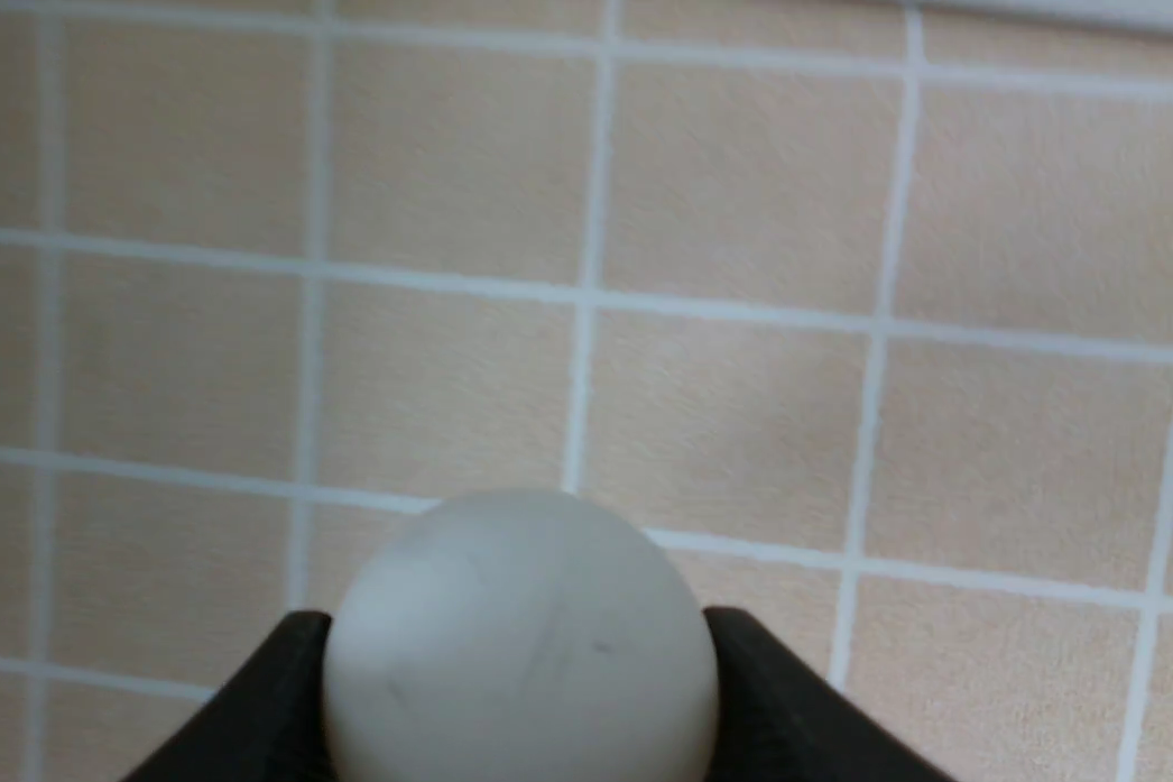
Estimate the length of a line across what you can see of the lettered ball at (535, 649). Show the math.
Real size ~ 3.7 cm
Endpoints: (326, 649), (712, 649)
Apparent size = 712 - 326 = 386 px
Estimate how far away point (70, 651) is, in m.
0.179
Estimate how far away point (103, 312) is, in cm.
17.1
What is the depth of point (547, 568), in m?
0.094
